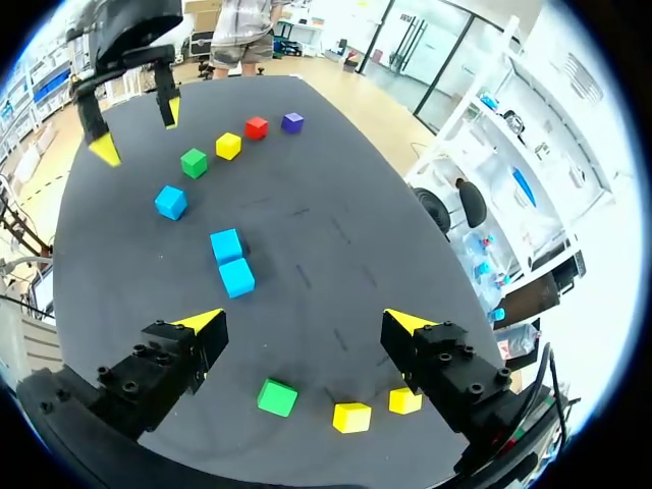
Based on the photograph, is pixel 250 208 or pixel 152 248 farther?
pixel 250 208

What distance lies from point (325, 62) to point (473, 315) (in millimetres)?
4474

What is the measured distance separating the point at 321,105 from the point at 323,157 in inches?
9.10

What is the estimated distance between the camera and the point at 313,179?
345 mm

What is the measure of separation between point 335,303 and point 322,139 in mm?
323

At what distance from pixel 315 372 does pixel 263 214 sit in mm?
211

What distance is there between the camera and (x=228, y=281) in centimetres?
20.3

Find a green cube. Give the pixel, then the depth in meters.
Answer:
(277, 397), 0.158 meters

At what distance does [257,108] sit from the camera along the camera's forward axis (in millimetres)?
417

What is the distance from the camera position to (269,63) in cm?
248.1

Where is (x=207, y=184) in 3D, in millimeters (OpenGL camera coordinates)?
(-155, 78, -286)

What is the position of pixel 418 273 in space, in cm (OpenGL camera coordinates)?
(16.9, -5.7, -31.2)

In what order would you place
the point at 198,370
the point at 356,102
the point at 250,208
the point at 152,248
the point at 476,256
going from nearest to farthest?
1. the point at 198,370
2. the point at 152,248
3. the point at 250,208
4. the point at 476,256
5. the point at 356,102

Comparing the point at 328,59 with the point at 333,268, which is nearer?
the point at 333,268

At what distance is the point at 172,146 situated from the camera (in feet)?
0.994

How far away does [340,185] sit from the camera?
0.355m

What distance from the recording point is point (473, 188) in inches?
35.01

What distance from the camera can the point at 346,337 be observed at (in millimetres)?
236
